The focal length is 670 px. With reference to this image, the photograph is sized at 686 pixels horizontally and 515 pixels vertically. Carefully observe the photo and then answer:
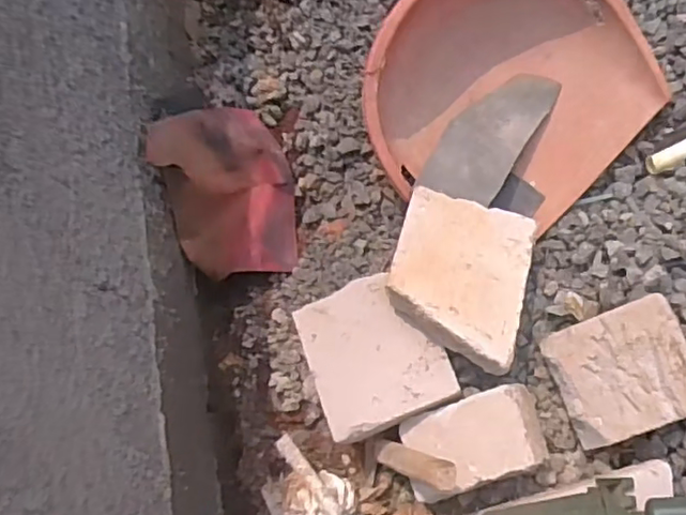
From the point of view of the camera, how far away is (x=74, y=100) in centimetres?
100.6

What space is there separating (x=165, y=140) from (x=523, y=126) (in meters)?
0.565

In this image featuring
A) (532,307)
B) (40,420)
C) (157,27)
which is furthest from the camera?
(157,27)

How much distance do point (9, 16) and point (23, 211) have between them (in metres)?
0.246

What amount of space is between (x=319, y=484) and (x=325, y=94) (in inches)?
25.24

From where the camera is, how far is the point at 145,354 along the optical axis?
104.8cm

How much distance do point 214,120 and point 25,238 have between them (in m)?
0.376

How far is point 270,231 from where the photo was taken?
1.157 m

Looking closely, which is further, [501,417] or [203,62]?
[203,62]

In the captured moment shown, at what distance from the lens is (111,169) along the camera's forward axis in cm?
106.9

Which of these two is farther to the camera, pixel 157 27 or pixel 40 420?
pixel 157 27

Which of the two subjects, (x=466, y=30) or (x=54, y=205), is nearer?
(x=54, y=205)

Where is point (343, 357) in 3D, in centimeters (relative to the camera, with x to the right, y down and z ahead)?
(0.5, 14.4, 97.4)

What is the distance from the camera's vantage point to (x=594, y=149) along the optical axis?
0.989 m

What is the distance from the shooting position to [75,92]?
1.010m

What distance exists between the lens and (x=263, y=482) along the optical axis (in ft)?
3.479

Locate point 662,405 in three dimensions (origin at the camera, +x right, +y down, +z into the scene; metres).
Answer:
(0.423, 0.196, 0.820)

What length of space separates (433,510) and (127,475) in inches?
16.54

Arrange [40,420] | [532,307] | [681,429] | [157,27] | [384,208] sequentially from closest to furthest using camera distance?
[40,420] < [681,429] < [532,307] < [384,208] < [157,27]

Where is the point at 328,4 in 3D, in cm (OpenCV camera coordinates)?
(-1.9, -44.5, 121.6)

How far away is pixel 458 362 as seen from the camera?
998 millimetres

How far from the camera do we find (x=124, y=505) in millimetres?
899

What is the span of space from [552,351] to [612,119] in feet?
1.222
